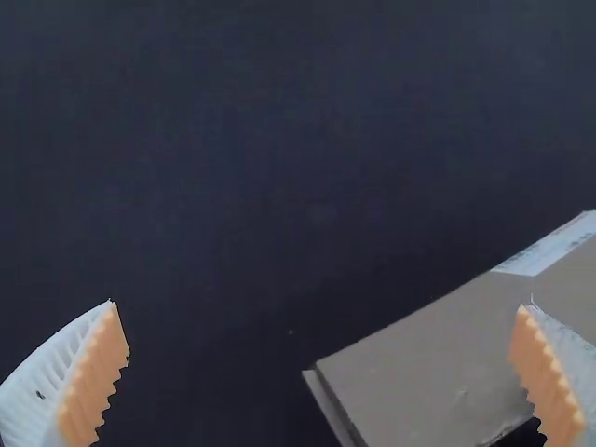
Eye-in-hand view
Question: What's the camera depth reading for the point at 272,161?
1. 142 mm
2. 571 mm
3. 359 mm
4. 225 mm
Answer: 3

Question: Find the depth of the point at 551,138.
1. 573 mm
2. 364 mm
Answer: 2

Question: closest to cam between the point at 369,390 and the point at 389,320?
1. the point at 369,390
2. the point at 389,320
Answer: 1

